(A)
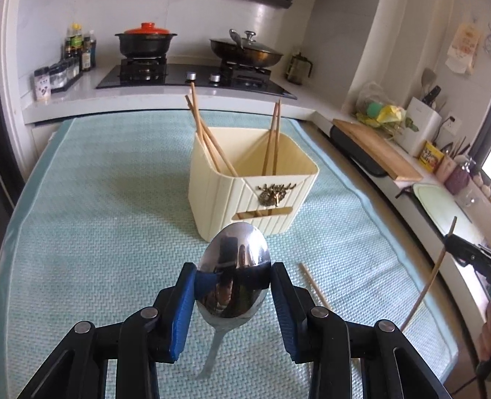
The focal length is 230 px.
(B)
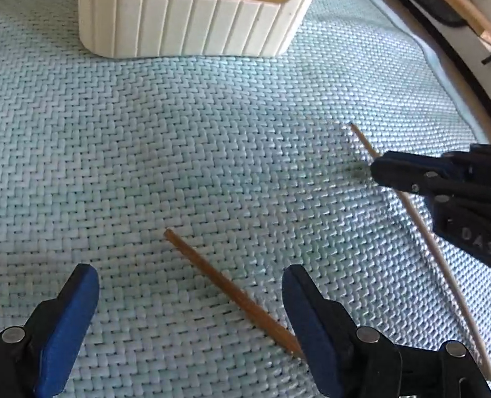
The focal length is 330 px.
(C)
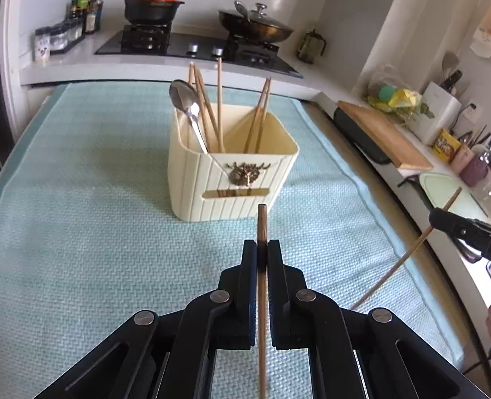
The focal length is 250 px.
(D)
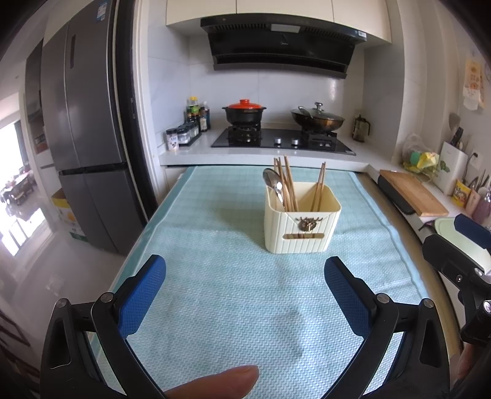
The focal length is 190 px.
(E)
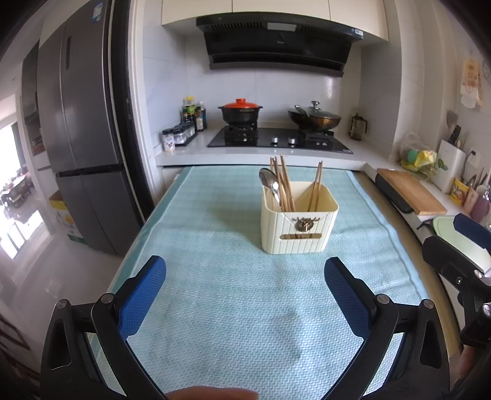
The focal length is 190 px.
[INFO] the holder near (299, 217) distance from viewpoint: 14.5 inches.
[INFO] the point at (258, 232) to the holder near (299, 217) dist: 6.2 inches.
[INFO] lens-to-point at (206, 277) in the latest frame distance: 15.2 inches.
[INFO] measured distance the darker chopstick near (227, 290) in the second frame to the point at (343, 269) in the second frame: 2.7 inches.
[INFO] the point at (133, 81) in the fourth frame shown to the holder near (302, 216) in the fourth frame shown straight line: 32.8 inches.
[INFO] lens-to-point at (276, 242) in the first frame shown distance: 14.6 inches.
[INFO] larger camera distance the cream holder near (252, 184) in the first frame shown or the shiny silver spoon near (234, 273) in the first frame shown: The cream holder.
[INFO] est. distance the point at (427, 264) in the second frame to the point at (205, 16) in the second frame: 8.5 inches.
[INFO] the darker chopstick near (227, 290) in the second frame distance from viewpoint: 5.6 inches.
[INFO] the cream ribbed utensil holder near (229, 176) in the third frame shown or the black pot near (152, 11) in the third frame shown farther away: The black pot.
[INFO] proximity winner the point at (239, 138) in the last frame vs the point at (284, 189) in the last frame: The point at (284, 189) in the last frame.
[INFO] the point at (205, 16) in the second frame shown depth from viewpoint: 7.0 inches.
